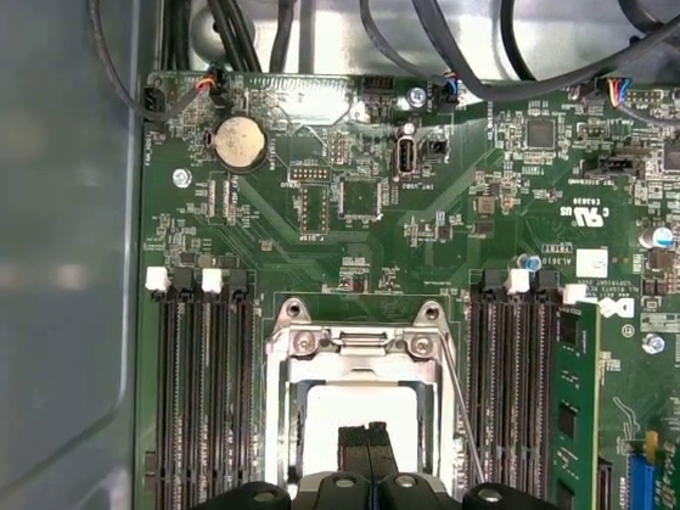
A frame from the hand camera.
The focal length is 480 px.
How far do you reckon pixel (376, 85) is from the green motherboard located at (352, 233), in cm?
The distance is about 6.0 centimeters.
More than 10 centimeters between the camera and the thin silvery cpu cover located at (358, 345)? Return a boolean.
true
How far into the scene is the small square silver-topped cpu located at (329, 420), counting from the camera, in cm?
18.7 centimeters, roughly.
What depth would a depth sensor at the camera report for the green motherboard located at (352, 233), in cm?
The green motherboard located at (352, 233) sits about 19.6 centimeters away.
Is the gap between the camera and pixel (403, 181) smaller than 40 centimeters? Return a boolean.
true
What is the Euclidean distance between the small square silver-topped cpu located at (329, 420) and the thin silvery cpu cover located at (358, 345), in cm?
I'd say 3.1 centimeters.
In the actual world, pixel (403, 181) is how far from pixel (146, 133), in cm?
Roughly 10.6 centimeters in a straight line.
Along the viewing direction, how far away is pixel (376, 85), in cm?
Pixel (376, 85) sits about 19.2 centimeters away.
